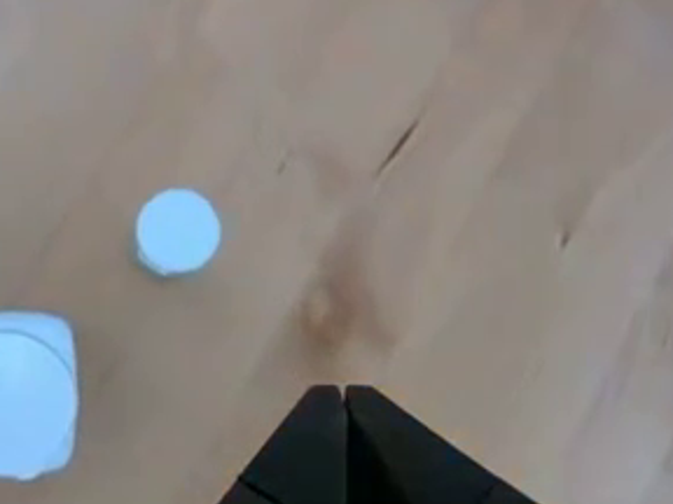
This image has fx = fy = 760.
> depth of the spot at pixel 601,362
14.1 in
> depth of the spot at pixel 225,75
12.2 in
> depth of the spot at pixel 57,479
10.9 in
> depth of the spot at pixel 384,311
12.8 in
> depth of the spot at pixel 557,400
13.7 in
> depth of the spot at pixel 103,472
11.1 in
